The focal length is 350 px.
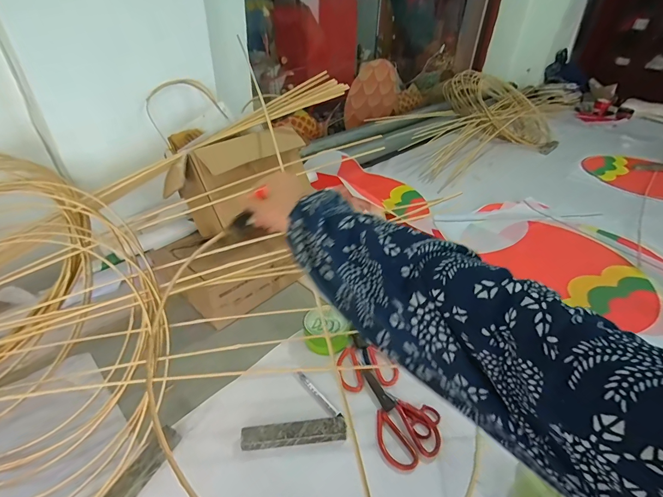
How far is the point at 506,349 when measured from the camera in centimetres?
25.8

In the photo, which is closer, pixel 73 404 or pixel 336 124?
pixel 73 404

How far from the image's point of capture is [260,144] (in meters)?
0.75

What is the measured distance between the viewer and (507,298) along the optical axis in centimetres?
25.7

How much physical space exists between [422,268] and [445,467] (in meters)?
0.45

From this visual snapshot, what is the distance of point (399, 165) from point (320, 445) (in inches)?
49.75

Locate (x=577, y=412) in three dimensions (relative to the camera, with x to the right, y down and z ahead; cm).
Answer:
(15.2, 10.1, 21.3)

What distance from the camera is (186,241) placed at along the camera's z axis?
784 mm

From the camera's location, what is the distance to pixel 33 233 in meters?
0.67

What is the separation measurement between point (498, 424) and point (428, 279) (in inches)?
4.98

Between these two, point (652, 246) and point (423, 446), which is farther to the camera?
point (652, 246)

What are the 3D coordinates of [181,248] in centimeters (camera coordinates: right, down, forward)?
(-33.9, 0.1, 78.2)

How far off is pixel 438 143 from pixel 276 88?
3.668 feet

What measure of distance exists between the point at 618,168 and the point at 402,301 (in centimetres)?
144.2

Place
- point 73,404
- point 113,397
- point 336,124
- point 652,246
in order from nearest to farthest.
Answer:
1. point 113,397
2. point 73,404
3. point 652,246
4. point 336,124

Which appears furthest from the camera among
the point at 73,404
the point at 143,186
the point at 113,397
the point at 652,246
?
the point at 652,246

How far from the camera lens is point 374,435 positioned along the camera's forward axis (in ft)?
1.99

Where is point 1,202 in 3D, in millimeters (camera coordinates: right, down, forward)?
(-636, -89, 668)

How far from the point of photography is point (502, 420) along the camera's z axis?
27.5 centimetres

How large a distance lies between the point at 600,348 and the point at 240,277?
0.58 metres

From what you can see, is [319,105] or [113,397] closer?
[113,397]

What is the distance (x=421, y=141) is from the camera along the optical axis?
1.42 meters

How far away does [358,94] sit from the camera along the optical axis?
1.99 metres
